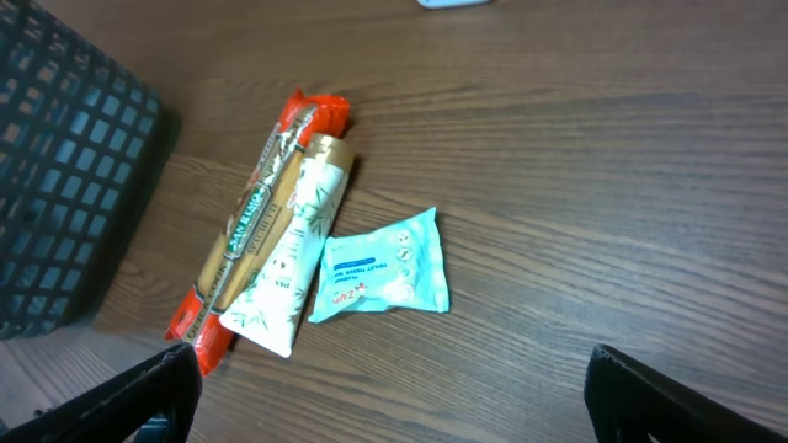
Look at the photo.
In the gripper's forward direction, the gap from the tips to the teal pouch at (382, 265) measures 22 centimetres.
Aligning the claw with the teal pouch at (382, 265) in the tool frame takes 1 centimetre to the left and 10 centimetres down.
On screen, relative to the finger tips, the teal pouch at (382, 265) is higher.
